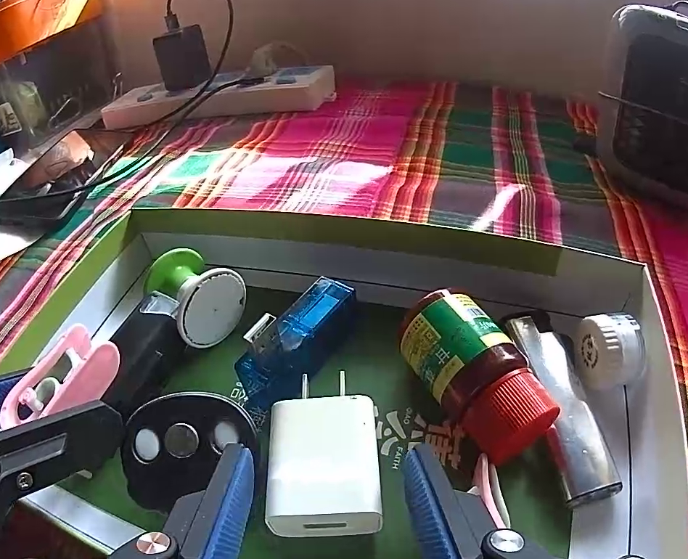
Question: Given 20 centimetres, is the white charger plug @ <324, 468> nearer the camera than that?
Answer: yes

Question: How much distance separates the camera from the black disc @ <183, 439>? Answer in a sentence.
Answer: The black disc @ <183, 439> appears at a camera distance of 12.6 centimetres.

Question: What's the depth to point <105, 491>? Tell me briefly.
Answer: Point <105, 491> has a depth from the camera of 13.3 centimetres.

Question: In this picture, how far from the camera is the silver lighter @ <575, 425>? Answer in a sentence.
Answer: Seen from the camera, the silver lighter @ <575, 425> lies at a depth of 13.1 centimetres.

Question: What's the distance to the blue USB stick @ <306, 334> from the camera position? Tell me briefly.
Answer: The depth at the blue USB stick @ <306, 334> is 15.5 centimetres.

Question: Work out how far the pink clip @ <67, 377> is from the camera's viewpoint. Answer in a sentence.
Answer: The picture puts the pink clip @ <67, 377> at a depth of 12.5 centimetres.

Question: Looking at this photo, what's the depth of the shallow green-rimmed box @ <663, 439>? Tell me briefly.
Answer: The depth at the shallow green-rimmed box @ <663, 439> is 10.9 centimetres.

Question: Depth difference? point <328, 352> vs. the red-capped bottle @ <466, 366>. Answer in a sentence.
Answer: From the camera, point <328, 352> is more distant than the red-capped bottle @ <466, 366> by 4.0 centimetres.

